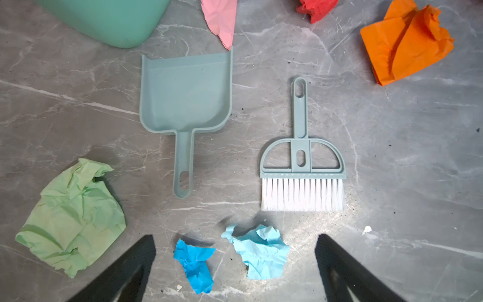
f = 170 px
[request] Asked which side of the dustpan at (185, 91) the brush at (301, 167) is on, which answer would be a lie, left or right?
A. left
B. right
[reply] A
[request] A bar sliding in from the right side of the image would reach which one last, the dustpan at (185, 91) or the brush at (301, 167)?
A. the dustpan
B. the brush
[reply] A
